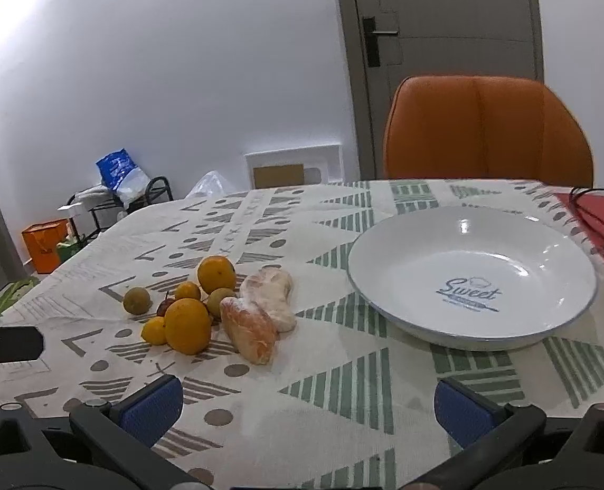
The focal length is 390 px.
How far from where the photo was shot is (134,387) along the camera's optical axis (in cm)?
26.7

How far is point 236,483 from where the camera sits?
18.4 centimetres

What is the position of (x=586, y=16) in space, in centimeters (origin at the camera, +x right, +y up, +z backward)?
(96.3, 82.6, -91.8)

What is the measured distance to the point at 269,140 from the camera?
1.847 metres

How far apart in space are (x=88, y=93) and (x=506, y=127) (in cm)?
207.9

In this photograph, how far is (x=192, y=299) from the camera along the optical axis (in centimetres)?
30.1

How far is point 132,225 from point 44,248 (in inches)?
84.24

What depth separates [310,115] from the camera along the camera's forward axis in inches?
69.28

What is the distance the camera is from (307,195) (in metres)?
0.582

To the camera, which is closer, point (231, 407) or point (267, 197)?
point (231, 407)

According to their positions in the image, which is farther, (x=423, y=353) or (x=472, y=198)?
(x=472, y=198)

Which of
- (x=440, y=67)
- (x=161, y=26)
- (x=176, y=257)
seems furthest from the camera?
(x=161, y=26)

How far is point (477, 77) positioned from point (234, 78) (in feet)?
4.111

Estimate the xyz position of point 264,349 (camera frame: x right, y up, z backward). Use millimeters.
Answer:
(-27, -73, -268)

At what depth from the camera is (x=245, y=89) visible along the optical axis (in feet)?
5.764

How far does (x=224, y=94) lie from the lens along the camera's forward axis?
1.784m

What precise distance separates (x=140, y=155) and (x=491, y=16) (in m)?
1.882

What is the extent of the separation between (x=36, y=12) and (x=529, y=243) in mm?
2673

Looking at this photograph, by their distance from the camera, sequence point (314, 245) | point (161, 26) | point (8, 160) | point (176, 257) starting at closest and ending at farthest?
1. point (314, 245)
2. point (176, 257)
3. point (161, 26)
4. point (8, 160)

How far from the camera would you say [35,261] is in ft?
7.546

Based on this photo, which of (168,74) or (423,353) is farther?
(168,74)

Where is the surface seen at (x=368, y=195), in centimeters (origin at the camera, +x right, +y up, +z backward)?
(9.3, 7.0, -54.4)

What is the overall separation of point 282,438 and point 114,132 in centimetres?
216.5
